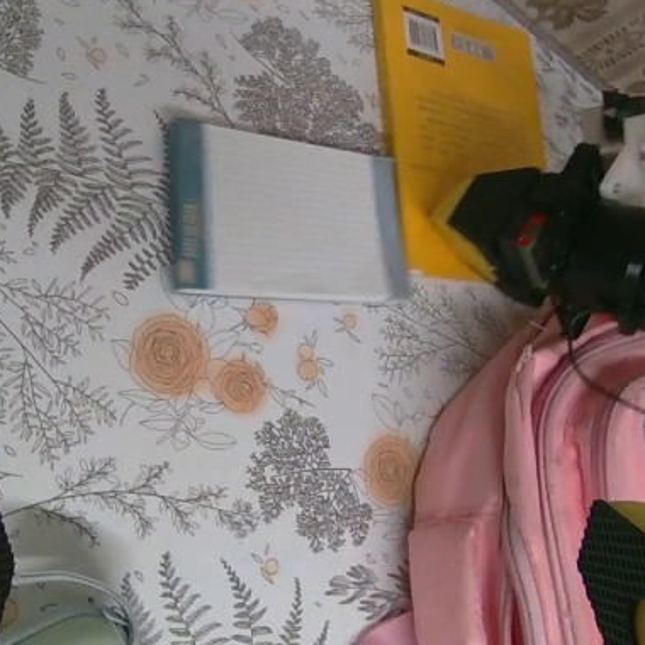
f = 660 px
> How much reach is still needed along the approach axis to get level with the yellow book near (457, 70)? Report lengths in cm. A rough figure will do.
Roughly 43cm.
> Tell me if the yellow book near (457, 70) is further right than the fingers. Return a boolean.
true
